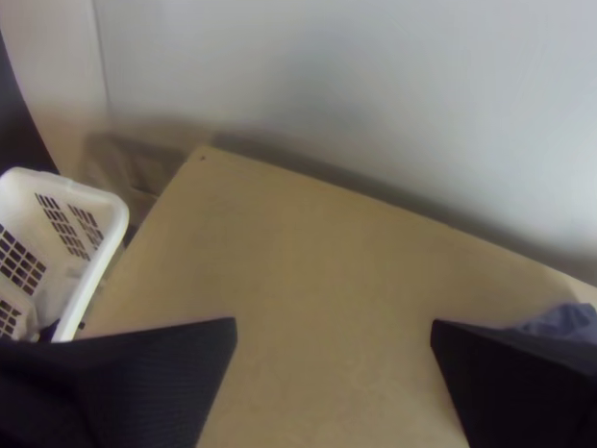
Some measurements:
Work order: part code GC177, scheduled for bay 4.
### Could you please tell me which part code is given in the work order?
The part code in the work order is GC177.

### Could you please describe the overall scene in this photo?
The photo looks down on a plain, mostly empty surface next to a pale wall. A plastic basket stands on the left, and a piece of bluish fabric is partly visible on the right. Two dark gripper fingers reach in from the lower edges.

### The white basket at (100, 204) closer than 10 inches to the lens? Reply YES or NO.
NO.

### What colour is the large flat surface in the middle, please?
Tan or beige

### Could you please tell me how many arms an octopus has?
An octopus has eight arms.

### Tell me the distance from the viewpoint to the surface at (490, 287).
16.5 inches.

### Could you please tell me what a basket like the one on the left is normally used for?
It is normally used for holding or carrying things such as laundry.

